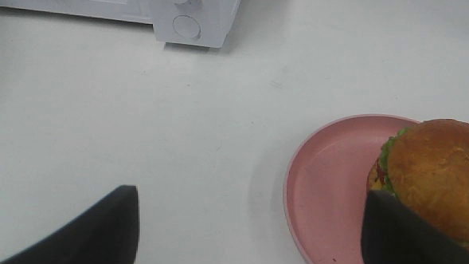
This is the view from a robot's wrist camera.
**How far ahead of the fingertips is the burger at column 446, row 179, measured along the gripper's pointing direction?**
6.7 in.

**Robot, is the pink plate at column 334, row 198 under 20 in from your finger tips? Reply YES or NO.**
YES.

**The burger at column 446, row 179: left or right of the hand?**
Right.

